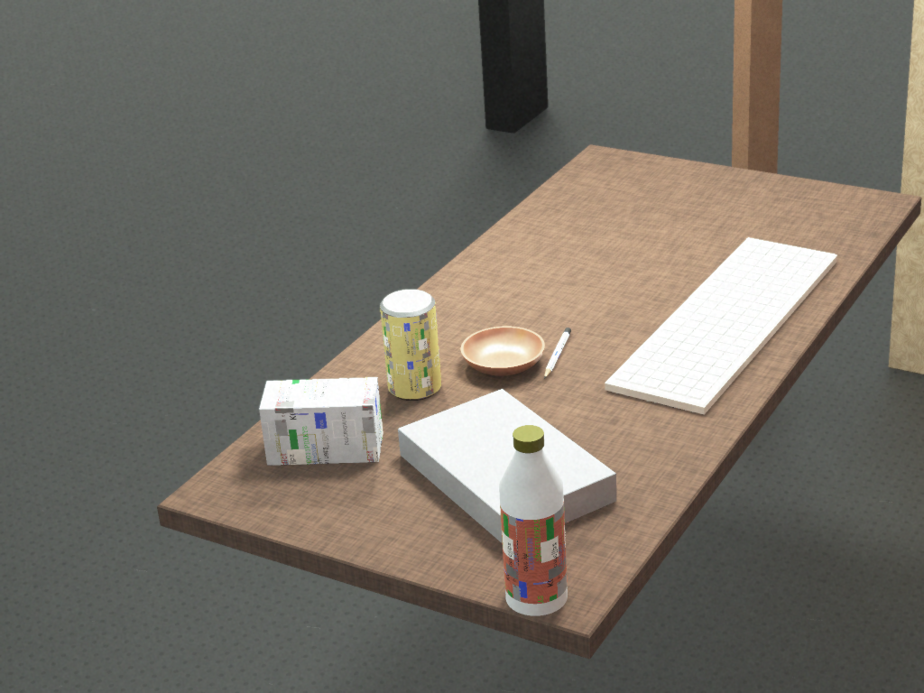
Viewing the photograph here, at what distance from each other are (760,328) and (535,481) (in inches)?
24.13

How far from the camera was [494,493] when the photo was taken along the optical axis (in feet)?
5.94

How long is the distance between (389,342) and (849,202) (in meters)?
0.81

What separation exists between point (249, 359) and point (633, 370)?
1.85 meters

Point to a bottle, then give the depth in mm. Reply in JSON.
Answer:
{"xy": [532, 528], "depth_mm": 1632}

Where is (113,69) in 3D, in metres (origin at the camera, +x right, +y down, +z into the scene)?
(-1.132, -0.901, 5.508)

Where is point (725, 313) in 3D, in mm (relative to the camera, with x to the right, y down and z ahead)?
(337, -42, 2168)

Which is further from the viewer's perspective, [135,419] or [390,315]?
[135,419]

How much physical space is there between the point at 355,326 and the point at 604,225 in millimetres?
1503

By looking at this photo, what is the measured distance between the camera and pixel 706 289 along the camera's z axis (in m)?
2.23

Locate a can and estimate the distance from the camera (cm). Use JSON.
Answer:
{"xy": [411, 345], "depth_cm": 201.6}

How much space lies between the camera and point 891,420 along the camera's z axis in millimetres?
3398

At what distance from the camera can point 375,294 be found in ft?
13.16

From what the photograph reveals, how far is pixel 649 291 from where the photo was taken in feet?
7.44

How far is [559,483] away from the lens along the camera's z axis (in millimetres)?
1634

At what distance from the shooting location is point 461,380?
2094mm

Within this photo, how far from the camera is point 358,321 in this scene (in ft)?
12.79

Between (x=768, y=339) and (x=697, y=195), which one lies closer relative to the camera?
(x=768, y=339)

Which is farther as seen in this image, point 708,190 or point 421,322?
point 708,190
